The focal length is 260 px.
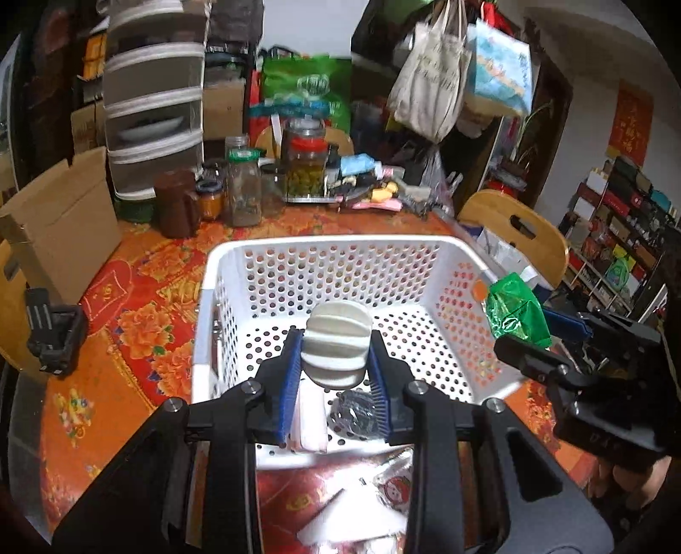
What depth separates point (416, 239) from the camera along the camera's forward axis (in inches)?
12.17

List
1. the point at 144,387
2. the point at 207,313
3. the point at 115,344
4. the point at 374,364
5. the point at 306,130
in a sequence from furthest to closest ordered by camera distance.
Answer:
the point at 306,130, the point at 115,344, the point at 144,387, the point at 207,313, the point at 374,364

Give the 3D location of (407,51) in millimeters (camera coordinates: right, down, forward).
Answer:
(236, -698, 600)

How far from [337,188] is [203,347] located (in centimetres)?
51.9

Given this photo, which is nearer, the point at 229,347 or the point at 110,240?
the point at 229,347

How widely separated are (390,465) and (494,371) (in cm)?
15.8

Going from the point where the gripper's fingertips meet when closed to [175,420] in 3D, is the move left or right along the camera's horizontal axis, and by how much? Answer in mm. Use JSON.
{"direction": "left", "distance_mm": 45}

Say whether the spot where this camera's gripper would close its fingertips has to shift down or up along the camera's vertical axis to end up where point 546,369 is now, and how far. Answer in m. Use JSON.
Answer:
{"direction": "down", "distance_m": 0.020}

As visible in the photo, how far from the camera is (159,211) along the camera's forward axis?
408 mm

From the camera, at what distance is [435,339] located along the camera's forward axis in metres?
0.333

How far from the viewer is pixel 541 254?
0.588 metres

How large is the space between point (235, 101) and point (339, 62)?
0.443 meters

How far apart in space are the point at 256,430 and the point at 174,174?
509 millimetres

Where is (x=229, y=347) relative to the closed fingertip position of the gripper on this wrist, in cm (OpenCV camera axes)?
(-10.5, 4.5, 11.1)

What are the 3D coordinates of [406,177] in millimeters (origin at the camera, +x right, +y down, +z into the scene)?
(212, -265, 709)

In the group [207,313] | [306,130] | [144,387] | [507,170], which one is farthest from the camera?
[507,170]

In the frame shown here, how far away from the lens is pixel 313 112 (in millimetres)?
895

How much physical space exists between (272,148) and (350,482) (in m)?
1.016

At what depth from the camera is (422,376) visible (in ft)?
0.930

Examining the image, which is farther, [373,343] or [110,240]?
[110,240]

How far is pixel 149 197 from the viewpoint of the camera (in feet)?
1.421

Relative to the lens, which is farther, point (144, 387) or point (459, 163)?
point (459, 163)

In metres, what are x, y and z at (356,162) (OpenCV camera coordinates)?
(0.059, -0.278, 0.647)

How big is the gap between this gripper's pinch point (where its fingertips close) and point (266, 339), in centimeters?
19.4

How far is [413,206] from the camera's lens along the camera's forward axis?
0.647m

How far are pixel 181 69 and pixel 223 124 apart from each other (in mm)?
467

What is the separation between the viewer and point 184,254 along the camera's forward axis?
40.9 centimetres
